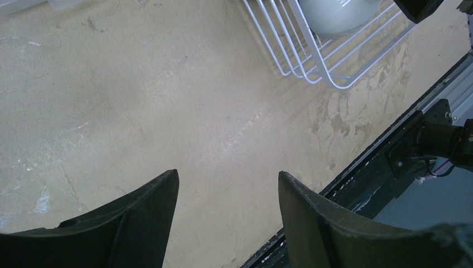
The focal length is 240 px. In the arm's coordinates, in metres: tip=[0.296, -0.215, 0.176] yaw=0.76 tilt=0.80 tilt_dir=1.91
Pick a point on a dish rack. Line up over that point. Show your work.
Dish rack: at (319, 58)
Going straight down, the gripper lands at: (181, 138)
Error right in the image ≈ 0.112 m
Error up in the image ≈ 0.087 m
Image right, in the arm's axes = (cos(yaw), sin(yaw)) = (cos(0.76), sin(0.76)) = (0.725, 0.689)
Image up, in the arm's axes = (-sin(yaw), cos(yaw)) = (-0.689, 0.725)
Move = error right * image right + error up * image up = 0.112 * (0.725, 0.689) + 0.087 * (-0.689, 0.725) = (0.021, 0.140) m
Goal = tip + move = (0.296, -0.215) + (0.021, 0.140) = (0.317, -0.075) m
Length of the move = sqrt(0.021^2 + 0.140^2) = 0.142 m
Lined up already (within 0.02 m)? 0.142 >= 0.02, so no
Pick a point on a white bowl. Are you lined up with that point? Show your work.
White bowl: at (336, 17)
Going straight down, the gripper lands at: (181, 138)
Error right in the image ≈ 0.174 m
Error up in the image ≈ 0.149 m
Image right, in the arm's axes = (cos(yaw), sin(yaw)) = (cos(0.76), sin(0.76)) = (0.725, 0.689)
Image up, in the arm's axes = (-sin(yaw), cos(yaw)) = (-0.689, 0.725)
Move = error right * image right + error up * image up = 0.174 * (0.725, 0.689) + 0.149 * (-0.689, 0.725) = (0.023, 0.228) m
Goal = tip + move = (0.296, -0.215) + (0.023, 0.228) = (0.319, 0.013) m
Length of the move = sqrt(0.023^2 + 0.228^2) = 0.229 m
Lined up (within 0.02 m)? 0.229 >= 0.02, so no
